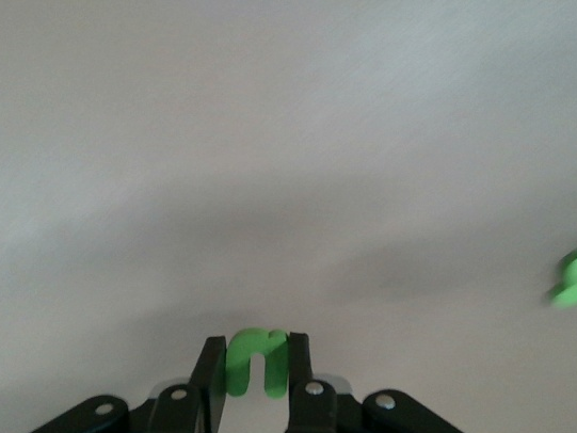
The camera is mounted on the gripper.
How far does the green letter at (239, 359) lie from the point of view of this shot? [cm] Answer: About 14.3 cm from the camera.
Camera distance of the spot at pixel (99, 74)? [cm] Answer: About 21.5 cm.
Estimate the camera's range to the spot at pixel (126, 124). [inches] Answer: It's roughly 8.6 in from the lens.
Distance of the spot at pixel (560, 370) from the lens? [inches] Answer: Close to 9.0 in.
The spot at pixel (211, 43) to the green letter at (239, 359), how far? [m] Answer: My estimate is 0.155 m.
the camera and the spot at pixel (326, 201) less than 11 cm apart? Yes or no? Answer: no
